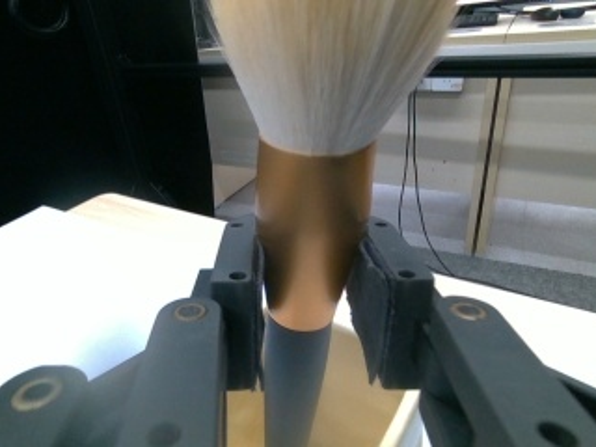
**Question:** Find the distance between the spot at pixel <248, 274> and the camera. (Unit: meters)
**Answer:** I'd say 0.079 meters.

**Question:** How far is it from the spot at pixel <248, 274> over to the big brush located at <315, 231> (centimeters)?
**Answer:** It comes to 1.8 centimeters.

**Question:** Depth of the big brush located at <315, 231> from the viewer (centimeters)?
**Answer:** That's 8.8 centimeters.

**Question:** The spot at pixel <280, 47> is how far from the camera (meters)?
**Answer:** Depth: 0.066 meters.

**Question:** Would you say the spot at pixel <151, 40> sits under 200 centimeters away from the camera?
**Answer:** yes

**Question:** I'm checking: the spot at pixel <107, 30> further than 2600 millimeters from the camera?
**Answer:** no

